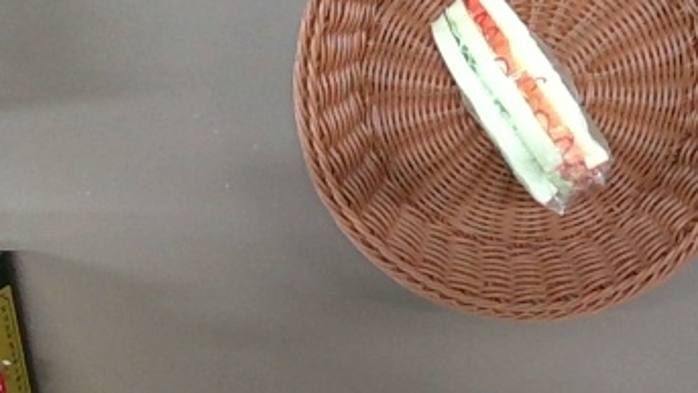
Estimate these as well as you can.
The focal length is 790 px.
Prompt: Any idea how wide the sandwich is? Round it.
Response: 2 in.

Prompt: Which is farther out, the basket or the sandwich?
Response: The basket.

